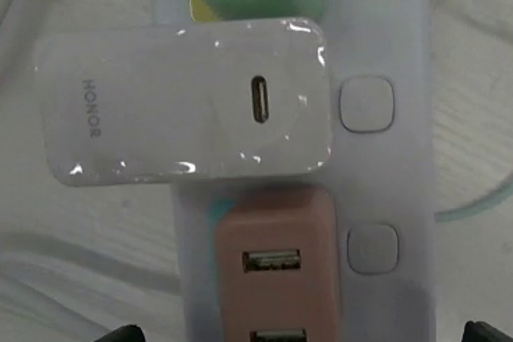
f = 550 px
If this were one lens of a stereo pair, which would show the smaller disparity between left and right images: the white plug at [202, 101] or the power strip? the power strip
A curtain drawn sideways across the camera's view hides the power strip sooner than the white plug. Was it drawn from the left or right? right
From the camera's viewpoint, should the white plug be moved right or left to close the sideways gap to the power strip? right
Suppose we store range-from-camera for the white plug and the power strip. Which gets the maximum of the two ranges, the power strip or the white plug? the power strip
